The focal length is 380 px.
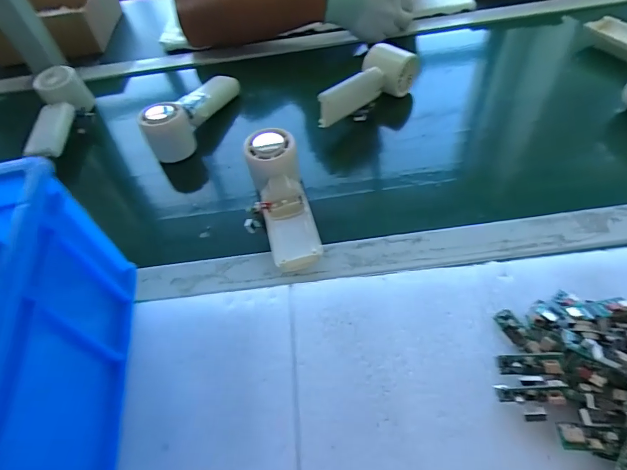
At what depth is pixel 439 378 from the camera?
0.256 meters

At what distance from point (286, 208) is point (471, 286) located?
18.7 centimetres

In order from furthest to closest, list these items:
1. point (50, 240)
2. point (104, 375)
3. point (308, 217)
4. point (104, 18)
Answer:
point (104, 18) > point (308, 217) > point (104, 375) > point (50, 240)

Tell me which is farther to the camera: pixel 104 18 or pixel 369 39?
pixel 104 18

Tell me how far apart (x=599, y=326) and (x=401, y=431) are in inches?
5.83

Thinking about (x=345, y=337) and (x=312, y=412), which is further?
(x=345, y=337)

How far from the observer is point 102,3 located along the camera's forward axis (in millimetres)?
711

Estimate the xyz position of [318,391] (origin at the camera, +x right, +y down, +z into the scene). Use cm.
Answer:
(0.3, 10.5, 25.7)

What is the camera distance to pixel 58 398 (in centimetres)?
21.4

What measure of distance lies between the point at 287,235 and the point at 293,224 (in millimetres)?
15

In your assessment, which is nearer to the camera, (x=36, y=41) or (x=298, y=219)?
(x=298, y=219)

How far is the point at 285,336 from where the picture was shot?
0.284 meters

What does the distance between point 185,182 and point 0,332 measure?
13.33 inches

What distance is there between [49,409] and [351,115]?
42.8 centimetres

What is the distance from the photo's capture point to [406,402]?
249 mm

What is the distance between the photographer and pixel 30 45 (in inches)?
22.26

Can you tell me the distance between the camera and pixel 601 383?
228 millimetres

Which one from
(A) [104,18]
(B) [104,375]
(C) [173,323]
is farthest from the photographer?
(A) [104,18]

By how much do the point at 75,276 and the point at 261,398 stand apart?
14.8cm

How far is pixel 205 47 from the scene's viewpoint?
0.653m

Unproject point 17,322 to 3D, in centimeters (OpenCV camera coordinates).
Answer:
(-14.4, 4.3, 18.6)

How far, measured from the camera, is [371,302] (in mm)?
289

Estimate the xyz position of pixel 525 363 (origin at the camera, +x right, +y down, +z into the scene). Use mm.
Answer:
(137, 83, 245)
